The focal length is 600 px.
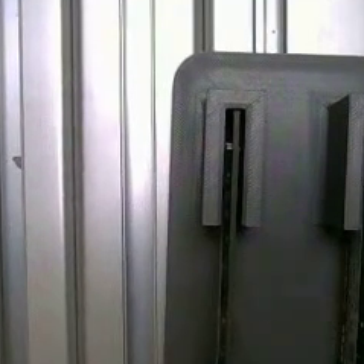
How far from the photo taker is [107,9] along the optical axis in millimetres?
186

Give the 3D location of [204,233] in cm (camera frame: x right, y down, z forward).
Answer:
(0.7, 1.5, 17.6)

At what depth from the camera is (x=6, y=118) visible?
0.609 feet

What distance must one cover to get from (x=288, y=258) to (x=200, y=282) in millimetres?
27

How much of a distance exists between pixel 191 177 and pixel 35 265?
0.055m

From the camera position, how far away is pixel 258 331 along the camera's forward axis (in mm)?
175

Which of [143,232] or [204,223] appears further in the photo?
[143,232]

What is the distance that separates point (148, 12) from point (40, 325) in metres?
0.101

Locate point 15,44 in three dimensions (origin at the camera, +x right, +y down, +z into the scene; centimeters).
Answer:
(-5.1, -4.2, 18.7)

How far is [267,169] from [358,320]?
0.050 m

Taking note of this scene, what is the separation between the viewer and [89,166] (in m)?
0.184

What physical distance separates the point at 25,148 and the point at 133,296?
0.184ft

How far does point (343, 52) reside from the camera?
0.605ft

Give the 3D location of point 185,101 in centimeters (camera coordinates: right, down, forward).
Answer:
(0.1, -2.3, 17.8)

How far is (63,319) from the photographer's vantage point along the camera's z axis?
18.2 cm

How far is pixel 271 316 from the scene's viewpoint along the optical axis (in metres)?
0.175

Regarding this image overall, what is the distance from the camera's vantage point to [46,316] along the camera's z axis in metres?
0.182

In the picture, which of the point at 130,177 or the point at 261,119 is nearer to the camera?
the point at 261,119

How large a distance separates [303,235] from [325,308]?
2.3 cm

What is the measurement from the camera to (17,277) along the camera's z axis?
0.185 metres
